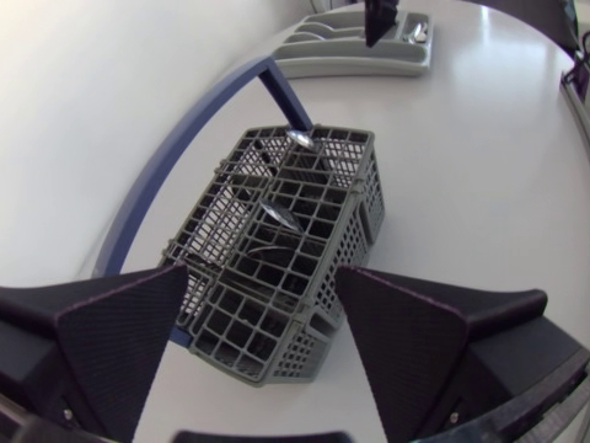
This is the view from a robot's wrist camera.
Please report the distance between the lens and the basket at (x=353, y=209). Answer in inches. Use a full sentence. The depth of the basket at (x=353, y=209) is 8 inches.
How far into the scene is point (x=271, y=421), counting from the camera? Answer in inches. Use a full sentence. The z-distance from the camera to point (x=271, y=421) is 9 inches.
How far does the basket at (x=353, y=209) sit from point (x=228, y=16)? Answer in inches. Use a full sentence. As the crow flies, point (x=228, y=16) to the basket at (x=353, y=209) is 35 inches.
How far is point (x=228, y=16) from me, looking through this camera? Answer in inches. Use a full sentence. From the look of it, point (x=228, y=16) is 29 inches from the camera.
In this picture, how far from the camera is point (x=296, y=339)? Answer in inches. Use a full sentence. The depth of point (x=296, y=339) is 7 inches.
If you measured straight from point (x=422, y=57) to the arched blue handle at (x=164, y=154) with a ruler, what would you get? Answer in inches. Use a full sentence. The segment joining point (x=422, y=57) and the arched blue handle at (x=164, y=154) has a length of 20 inches.
What's the camera's distance to the arched blue handle at (x=164, y=154)? Answer in inches. Use a full sentence. The arched blue handle at (x=164, y=154) appears at a camera distance of 6 inches.
How much distance separates the camera from point (x=422, y=57)? Answer in inches. Use a full sentence. The distance between the lens and point (x=422, y=57) is 17 inches.
